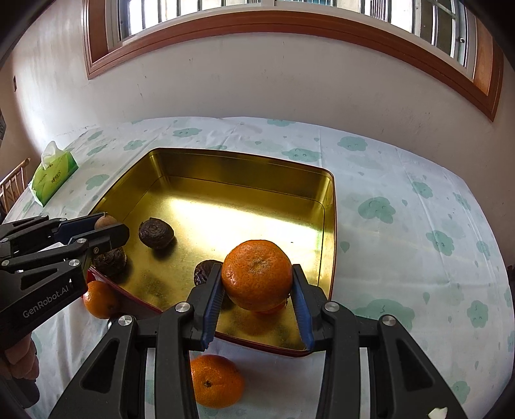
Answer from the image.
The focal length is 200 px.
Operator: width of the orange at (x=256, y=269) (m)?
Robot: Maybe 0.038 m.
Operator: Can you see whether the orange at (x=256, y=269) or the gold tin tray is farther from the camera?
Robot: The gold tin tray, by depth.
